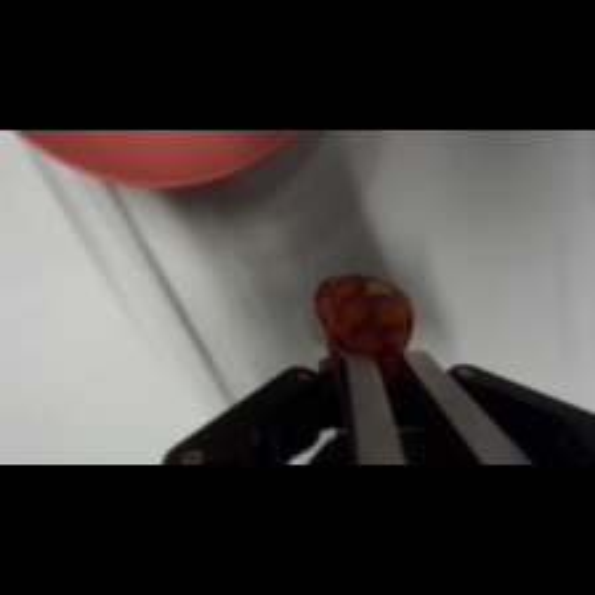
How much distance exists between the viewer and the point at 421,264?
7.52 inches

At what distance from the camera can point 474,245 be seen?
0.613ft

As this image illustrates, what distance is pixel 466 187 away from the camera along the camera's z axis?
0.179 m

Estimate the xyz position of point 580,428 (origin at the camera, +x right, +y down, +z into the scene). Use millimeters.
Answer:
(71, 32, 81)

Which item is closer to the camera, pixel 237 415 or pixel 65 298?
pixel 237 415

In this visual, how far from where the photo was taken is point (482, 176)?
6.98 inches

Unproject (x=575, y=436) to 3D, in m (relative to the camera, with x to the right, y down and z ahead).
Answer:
(0.069, 0.034, 0.080)

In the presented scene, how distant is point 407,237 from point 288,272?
0.073 m

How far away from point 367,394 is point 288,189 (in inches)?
5.16

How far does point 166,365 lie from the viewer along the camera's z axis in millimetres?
216

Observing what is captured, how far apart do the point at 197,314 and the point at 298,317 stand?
65 mm

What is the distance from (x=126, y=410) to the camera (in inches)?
8.92

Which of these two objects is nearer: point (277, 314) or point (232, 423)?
point (232, 423)

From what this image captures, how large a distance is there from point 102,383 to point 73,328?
43 mm

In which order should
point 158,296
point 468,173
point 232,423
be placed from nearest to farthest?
1. point 232,423
2. point 468,173
3. point 158,296

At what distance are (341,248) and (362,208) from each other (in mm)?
26

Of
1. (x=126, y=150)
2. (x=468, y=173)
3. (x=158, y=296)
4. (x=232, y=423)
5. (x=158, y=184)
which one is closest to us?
(x=232, y=423)

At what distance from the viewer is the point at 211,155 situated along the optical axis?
154 millimetres

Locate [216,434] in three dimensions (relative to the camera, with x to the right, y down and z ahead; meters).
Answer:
(-0.021, 0.035, 0.084)

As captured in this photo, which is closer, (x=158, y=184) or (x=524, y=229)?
(x=158, y=184)

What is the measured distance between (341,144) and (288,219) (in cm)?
5.0

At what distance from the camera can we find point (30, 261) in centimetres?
20.2

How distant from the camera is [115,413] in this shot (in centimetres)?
22.8
